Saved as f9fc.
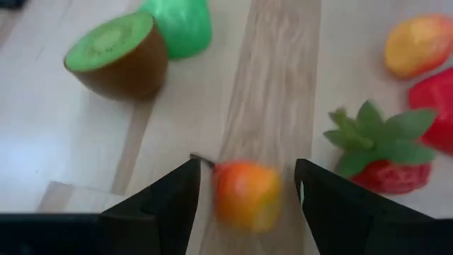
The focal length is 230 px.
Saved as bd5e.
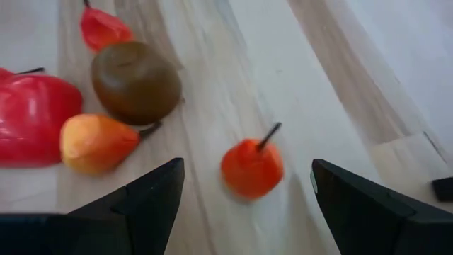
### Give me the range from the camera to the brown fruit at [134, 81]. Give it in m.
0.122

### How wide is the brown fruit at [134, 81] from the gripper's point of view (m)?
0.049

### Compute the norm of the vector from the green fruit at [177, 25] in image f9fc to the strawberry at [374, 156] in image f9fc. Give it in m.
0.118

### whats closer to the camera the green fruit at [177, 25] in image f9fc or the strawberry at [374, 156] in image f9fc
strawberry

